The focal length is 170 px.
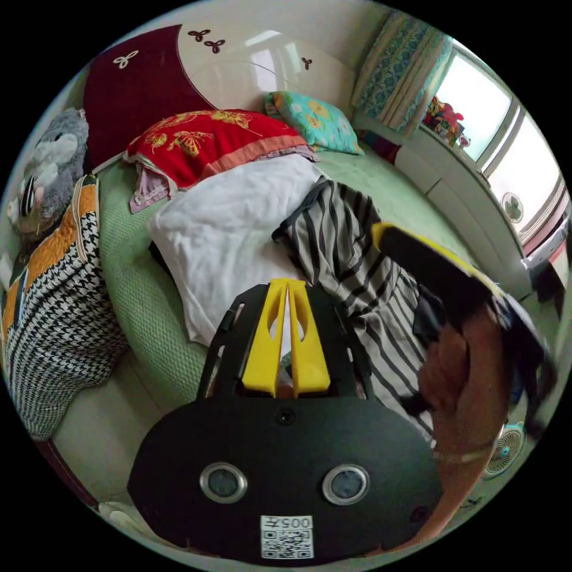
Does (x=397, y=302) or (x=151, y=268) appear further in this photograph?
(x=397, y=302)

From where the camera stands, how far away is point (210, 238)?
0.247 m

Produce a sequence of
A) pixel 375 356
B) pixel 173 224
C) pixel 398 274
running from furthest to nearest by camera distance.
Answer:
pixel 398 274, pixel 375 356, pixel 173 224

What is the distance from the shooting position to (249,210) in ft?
0.876

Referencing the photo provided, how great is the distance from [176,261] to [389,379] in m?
0.463

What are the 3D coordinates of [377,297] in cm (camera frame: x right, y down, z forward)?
(18.2, 1.4, 31.3)

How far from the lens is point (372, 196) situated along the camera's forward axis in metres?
0.618

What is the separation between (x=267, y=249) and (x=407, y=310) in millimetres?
345

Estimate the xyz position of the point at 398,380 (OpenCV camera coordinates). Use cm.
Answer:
(23.8, 19.5, 28.5)

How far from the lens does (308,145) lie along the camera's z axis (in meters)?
0.571

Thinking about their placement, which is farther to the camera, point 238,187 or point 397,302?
point 397,302

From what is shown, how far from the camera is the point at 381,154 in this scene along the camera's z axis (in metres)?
1.110

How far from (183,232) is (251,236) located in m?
0.117

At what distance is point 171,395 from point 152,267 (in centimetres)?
24.8

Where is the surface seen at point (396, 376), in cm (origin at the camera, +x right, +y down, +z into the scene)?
(23.3, 18.6, 28.7)

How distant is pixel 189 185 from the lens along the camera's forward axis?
0.370 metres

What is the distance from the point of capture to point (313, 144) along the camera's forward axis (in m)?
0.614

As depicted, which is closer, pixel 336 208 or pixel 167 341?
pixel 167 341

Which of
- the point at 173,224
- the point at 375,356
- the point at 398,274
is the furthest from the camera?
the point at 398,274

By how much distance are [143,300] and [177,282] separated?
0.096 meters

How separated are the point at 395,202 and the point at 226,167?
78.4 centimetres

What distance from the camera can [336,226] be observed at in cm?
31.2

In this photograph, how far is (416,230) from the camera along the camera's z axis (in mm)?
611
